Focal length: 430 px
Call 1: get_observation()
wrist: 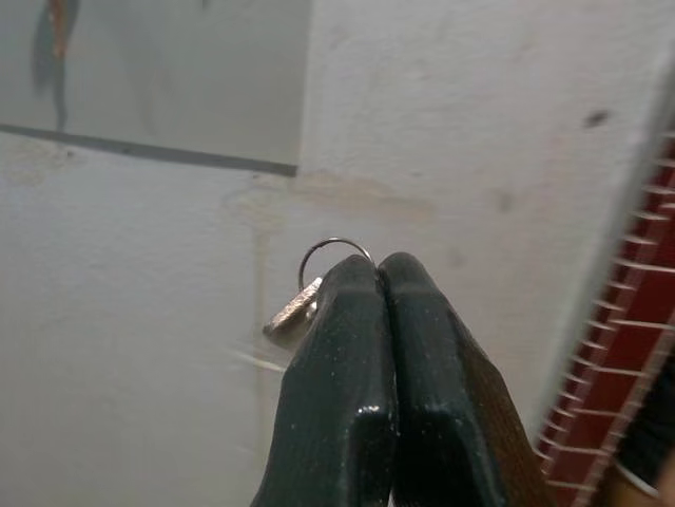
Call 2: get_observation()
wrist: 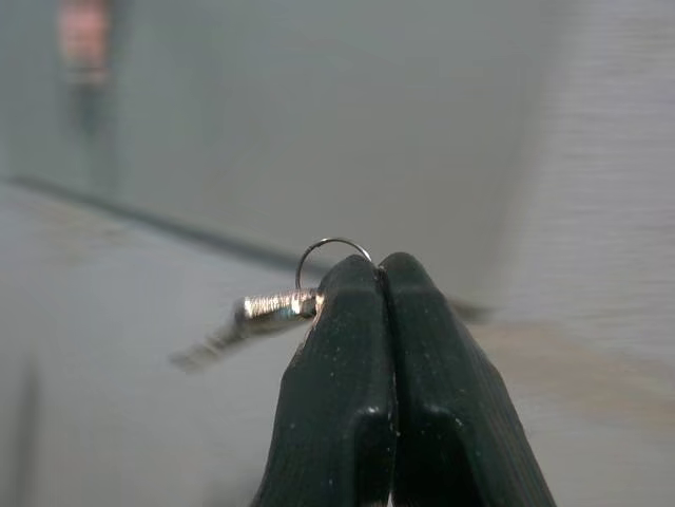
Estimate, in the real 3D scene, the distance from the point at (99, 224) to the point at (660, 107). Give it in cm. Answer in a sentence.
That's roughly 31.5 cm.

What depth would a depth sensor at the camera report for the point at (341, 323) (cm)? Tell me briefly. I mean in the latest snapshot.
Close to 6.7 cm.

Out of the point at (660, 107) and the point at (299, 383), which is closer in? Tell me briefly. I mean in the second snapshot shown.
the point at (299, 383)

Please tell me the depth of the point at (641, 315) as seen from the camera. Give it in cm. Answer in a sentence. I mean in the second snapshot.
The camera is 17.5 cm from the point at (641, 315).

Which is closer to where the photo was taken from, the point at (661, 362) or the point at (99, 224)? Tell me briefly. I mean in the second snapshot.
Going with the point at (661, 362).

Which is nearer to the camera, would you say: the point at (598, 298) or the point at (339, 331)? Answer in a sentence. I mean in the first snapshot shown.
Pretty sure it's the point at (339, 331).

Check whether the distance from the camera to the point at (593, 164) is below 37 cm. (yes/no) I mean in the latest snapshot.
yes

